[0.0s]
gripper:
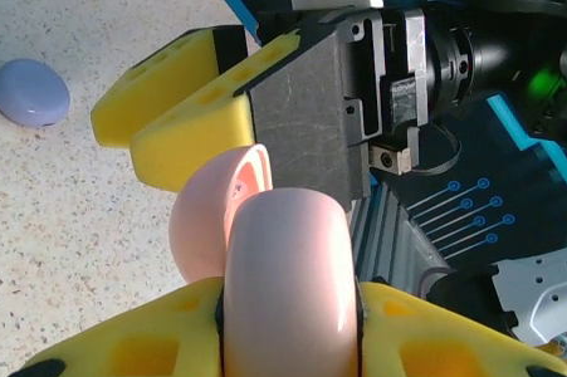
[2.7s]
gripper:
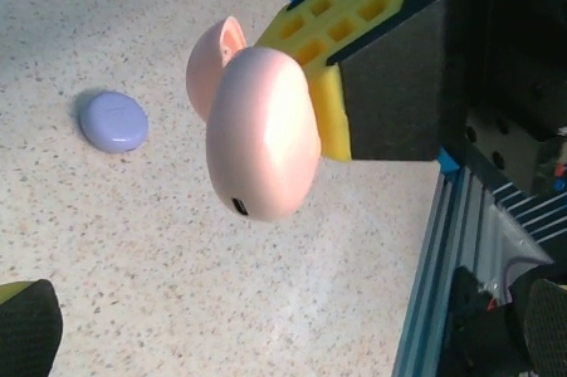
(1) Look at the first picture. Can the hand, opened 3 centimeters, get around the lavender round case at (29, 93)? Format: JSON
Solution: {"result": false}
